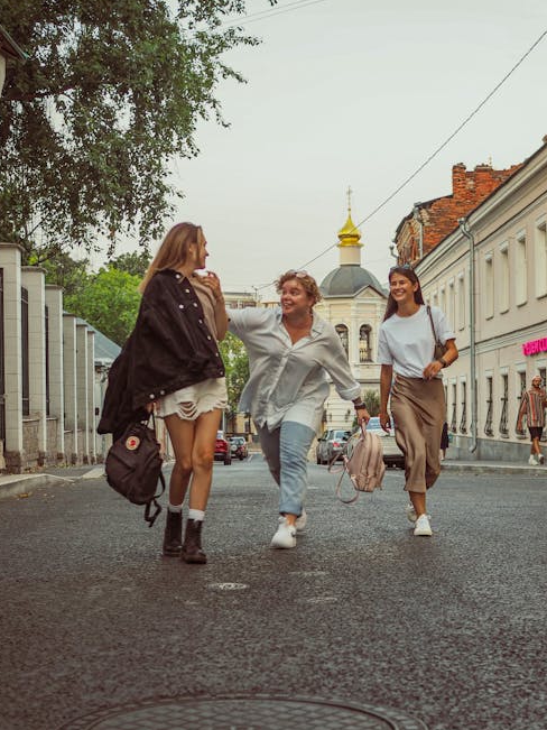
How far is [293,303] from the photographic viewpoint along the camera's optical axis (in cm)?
775

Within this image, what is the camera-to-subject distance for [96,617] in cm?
521

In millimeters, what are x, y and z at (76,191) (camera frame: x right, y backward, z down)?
(-3649, -23119, -3222)

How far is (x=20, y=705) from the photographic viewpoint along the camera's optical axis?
3.72 m

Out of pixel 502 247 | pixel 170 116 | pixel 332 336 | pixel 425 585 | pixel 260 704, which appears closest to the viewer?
pixel 260 704

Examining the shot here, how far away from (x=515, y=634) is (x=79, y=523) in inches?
211

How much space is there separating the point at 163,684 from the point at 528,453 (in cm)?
3038

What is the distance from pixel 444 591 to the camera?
19.3 ft

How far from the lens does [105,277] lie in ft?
247

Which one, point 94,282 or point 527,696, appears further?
point 94,282

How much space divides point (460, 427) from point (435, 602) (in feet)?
134

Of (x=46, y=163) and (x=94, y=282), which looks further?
(x=94, y=282)

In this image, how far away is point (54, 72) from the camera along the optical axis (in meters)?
21.6

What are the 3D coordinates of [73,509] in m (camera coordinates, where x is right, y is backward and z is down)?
(-1.81, -11.30, 1.31)

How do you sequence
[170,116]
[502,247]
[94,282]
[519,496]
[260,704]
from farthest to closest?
[94,282] → [502,247] → [170,116] → [519,496] → [260,704]

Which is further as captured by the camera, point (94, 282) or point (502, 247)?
point (94, 282)

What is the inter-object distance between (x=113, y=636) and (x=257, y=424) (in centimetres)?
358

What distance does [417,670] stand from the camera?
4.19m

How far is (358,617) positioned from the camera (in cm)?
519

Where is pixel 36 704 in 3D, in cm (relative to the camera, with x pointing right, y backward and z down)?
(-71, -373, 102)

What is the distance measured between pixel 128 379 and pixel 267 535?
205cm

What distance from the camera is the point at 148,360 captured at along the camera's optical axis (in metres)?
6.83

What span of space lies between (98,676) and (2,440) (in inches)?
628
